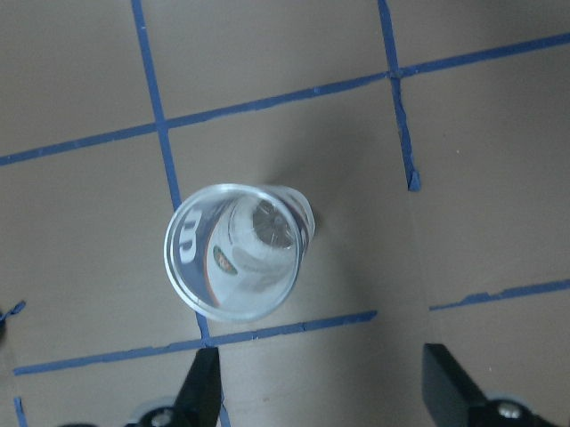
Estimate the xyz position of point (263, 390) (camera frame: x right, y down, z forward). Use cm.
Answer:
(-2.8, 19.3, 44.7)

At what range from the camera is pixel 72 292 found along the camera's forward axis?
1.502ft

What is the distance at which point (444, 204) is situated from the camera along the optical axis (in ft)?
1.356

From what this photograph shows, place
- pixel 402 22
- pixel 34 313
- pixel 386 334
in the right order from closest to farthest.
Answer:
pixel 402 22
pixel 386 334
pixel 34 313

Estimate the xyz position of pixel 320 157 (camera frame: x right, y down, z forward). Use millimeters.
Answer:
(32, -56, 421)

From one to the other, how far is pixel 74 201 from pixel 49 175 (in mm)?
39

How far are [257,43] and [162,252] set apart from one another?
9.48 inches

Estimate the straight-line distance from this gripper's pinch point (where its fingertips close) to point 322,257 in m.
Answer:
0.270

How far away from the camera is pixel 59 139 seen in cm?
44.5

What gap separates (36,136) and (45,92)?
0.161 feet

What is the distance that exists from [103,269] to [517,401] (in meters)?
0.459

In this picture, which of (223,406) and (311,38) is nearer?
(311,38)

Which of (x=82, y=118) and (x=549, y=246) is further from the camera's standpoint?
(x=82, y=118)

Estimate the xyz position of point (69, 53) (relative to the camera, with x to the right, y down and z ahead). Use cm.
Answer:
(-23.4, -16.9, 43.6)

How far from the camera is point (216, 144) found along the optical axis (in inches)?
16.92

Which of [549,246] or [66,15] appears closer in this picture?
[549,246]

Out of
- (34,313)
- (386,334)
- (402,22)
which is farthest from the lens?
(34,313)

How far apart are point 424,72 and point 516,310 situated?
255mm

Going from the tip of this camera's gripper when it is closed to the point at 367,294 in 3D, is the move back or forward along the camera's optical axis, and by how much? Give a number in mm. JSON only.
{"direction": "forward", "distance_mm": 267}

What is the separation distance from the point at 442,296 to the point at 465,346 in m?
0.057

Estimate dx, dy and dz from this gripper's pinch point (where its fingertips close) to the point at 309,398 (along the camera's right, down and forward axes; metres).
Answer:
(0.010, 0.141, 0.282)

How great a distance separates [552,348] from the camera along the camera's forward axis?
0.415m

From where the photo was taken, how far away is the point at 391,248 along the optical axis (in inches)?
16.60

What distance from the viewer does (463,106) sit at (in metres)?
0.404

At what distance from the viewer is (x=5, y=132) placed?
45.0 centimetres

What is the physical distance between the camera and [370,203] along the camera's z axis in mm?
420

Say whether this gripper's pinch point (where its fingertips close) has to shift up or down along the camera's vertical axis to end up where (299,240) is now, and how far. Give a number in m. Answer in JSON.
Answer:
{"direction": "up", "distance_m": 0.043}
